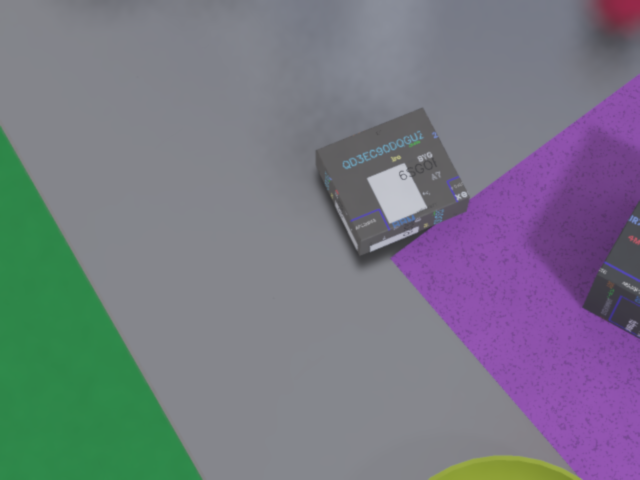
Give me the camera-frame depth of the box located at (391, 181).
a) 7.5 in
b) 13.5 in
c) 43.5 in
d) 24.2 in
c
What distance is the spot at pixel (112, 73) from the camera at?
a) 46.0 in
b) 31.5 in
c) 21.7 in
a
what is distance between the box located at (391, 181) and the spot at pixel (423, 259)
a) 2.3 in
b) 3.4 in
a
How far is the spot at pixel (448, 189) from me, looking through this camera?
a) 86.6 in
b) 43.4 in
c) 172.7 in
b
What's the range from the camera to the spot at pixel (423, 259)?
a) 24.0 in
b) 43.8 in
b
